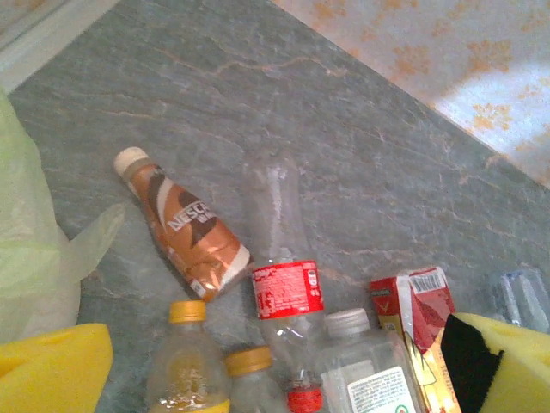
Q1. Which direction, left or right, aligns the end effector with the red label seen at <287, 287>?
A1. right

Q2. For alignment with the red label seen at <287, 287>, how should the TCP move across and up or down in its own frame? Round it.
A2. right 1 centimeter; down 12 centimeters

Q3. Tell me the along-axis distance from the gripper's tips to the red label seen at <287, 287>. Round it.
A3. 17 centimeters

